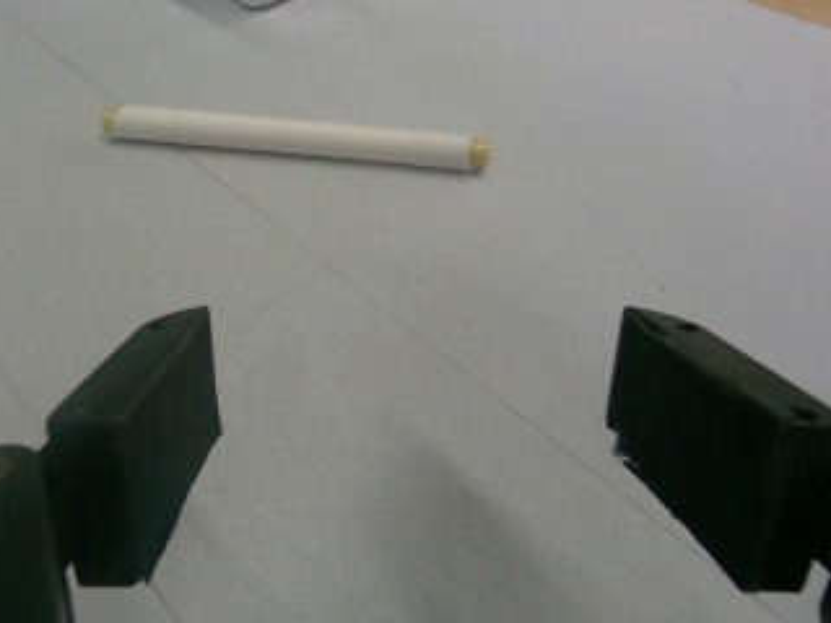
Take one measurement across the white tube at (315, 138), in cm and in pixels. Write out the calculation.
True size ≈ 14.6 cm
Opposite edges: (102, 119), (490, 155)
Size in the image = √((490 − 102)² + (155 − 119)²) = 390 px
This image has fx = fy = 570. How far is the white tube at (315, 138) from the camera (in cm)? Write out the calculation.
Depth = focal length × true size ÷ size in the image = 570 × 14.6 ÷ 390 = 21.3 cm
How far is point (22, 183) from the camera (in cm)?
20.5
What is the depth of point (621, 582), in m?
0.127
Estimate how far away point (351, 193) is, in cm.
20.4
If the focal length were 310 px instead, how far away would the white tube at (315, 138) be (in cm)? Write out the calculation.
Depth = focal length × true size ÷ size in the image = 310 × 14.6 ÷ 390 = 11.6 cm
